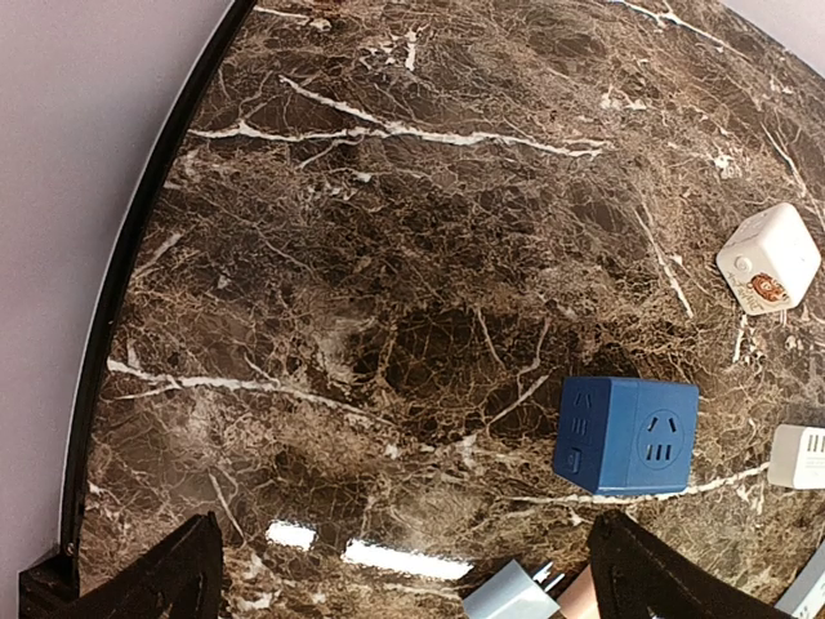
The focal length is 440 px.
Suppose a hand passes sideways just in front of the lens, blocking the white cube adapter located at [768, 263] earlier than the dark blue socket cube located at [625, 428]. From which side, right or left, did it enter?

Right

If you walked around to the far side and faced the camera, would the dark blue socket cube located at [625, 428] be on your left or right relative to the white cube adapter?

Right

